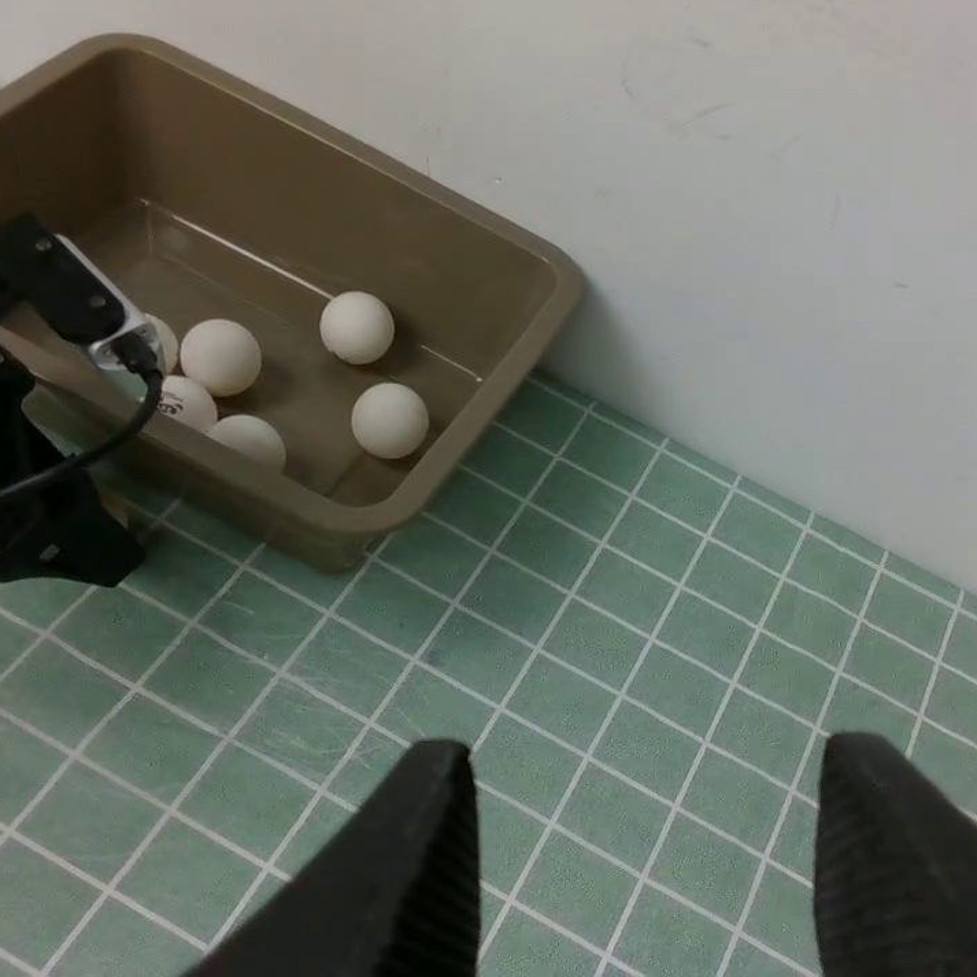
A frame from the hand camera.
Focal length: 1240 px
(1) What's the grasp width for the ball at (221, 351)?
Solution: 1.6 inches
(2) The ball at (221, 351) is how far from the camera?
Solution: 25.1 inches
